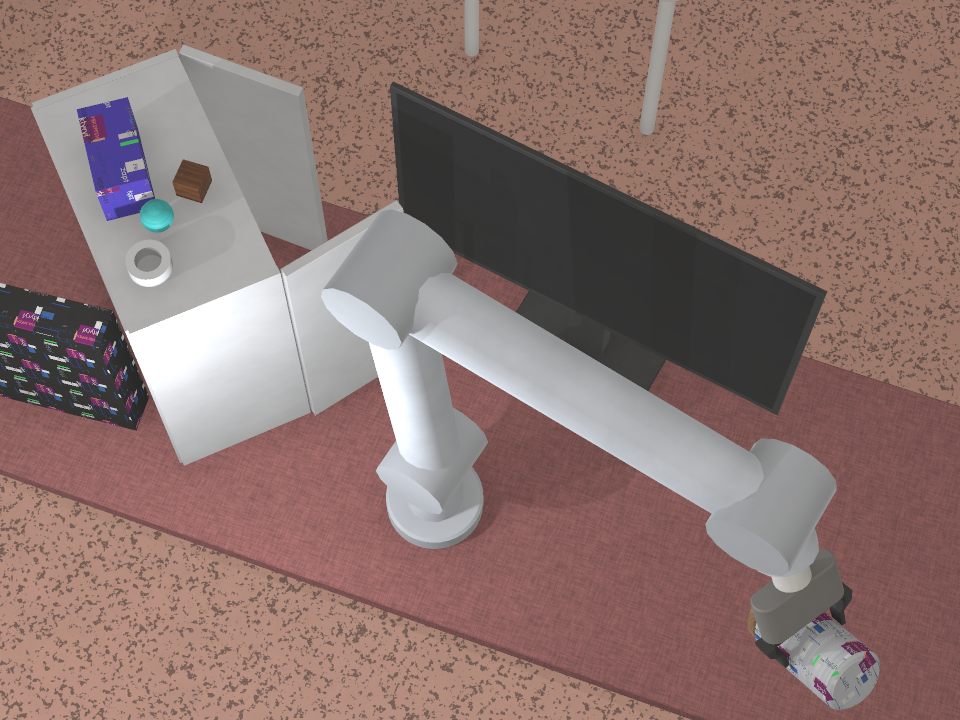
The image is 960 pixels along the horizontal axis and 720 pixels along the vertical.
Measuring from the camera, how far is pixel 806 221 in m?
3.389

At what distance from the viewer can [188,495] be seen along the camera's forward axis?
2.467m

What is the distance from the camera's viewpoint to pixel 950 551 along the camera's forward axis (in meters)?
2.437

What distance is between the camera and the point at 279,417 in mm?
2485

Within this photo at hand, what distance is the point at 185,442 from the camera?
242.1cm

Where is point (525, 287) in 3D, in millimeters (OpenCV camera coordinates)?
(62, -99, 2459)

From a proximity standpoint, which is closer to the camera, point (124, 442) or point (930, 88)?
point (124, 442)

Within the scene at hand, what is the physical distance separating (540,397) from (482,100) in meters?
1.707

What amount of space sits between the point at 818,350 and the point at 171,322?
152.1cm

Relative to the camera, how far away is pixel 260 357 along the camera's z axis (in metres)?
2.297

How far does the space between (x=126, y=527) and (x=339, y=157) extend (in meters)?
0.819

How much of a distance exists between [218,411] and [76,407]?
0.233m

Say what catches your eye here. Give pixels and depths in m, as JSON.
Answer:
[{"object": "jar", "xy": [829, 661], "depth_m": 2.007}, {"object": "cube", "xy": [192, 181], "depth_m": 2.139}]

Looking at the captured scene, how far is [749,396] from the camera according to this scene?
2.382 meters

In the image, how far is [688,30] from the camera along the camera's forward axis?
3.563 m

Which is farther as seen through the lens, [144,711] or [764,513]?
[144,711]

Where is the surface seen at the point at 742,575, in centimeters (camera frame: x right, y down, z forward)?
(35.2, 28.9, 242.3)

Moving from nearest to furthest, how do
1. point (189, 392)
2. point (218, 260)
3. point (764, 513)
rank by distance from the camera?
point (764, 513), point (218, 260), point (189, 392)
